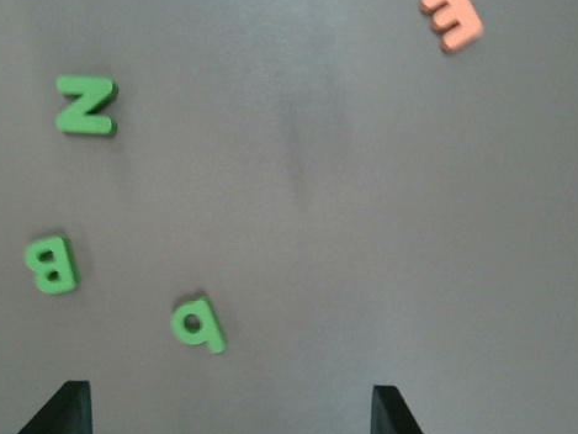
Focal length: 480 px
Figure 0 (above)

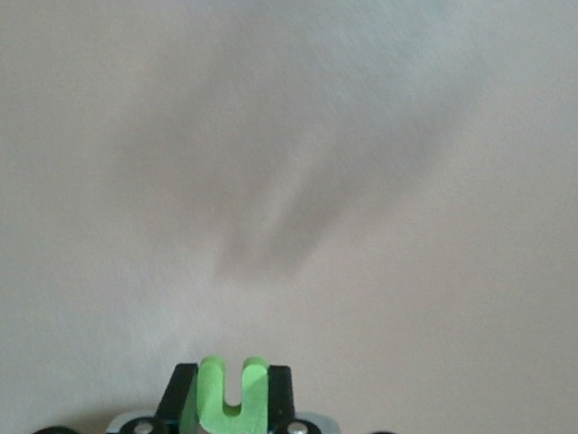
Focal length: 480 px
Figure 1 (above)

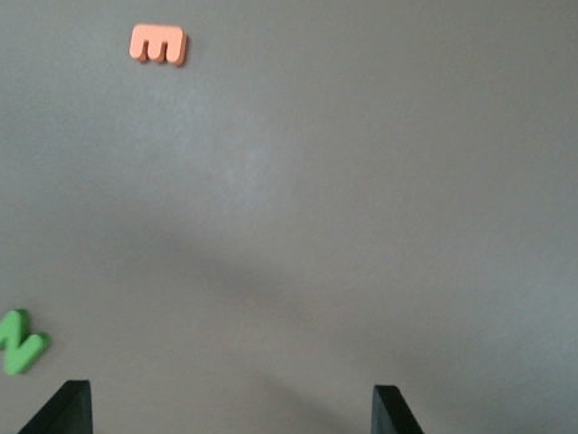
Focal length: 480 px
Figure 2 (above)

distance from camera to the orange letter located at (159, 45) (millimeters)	277
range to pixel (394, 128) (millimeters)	267
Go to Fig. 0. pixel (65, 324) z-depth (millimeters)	276
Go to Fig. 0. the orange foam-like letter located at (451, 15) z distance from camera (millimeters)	252
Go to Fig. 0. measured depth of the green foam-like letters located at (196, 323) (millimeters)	275
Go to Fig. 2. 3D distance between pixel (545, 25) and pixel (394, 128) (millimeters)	94
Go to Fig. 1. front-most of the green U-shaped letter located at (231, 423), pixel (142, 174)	green U-shaped letter located at (231, 423)
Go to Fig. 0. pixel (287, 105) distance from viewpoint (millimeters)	264
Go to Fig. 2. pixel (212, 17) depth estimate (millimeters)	281
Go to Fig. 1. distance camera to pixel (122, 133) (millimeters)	199
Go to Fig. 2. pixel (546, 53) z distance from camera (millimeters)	260
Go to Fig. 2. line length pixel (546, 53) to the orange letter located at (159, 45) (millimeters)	212
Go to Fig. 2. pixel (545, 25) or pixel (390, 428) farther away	pixel (545, 25)
